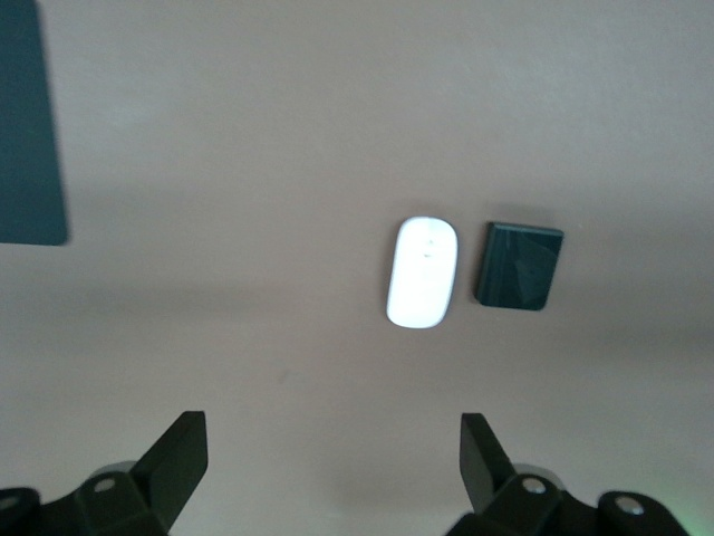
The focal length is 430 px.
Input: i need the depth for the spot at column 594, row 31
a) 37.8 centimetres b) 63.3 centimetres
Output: a
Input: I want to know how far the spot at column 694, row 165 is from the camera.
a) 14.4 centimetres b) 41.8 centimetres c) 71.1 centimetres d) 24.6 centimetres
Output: b
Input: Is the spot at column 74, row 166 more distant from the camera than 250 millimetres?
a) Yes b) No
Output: a
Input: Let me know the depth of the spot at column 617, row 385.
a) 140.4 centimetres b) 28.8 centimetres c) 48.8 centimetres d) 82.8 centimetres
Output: c
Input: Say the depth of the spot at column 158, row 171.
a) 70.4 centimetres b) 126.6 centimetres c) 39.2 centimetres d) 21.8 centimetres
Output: c
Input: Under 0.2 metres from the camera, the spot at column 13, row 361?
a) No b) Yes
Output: a
